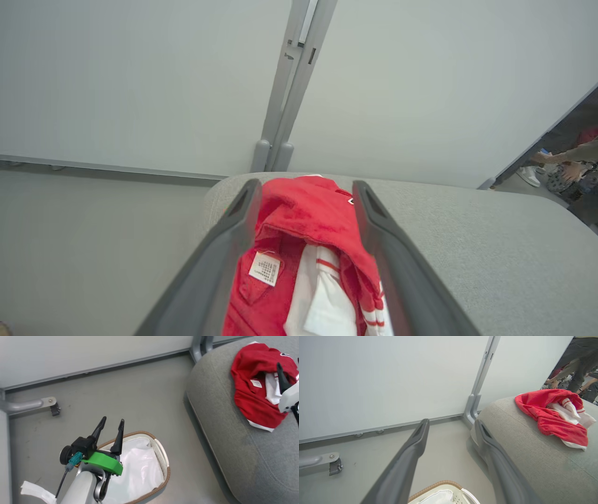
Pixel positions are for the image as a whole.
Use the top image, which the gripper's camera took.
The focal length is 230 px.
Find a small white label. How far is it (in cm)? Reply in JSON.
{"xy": [265, 267], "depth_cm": 21.0}
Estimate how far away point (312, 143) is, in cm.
68.7
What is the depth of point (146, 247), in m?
0.56
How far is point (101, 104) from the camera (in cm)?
50.5
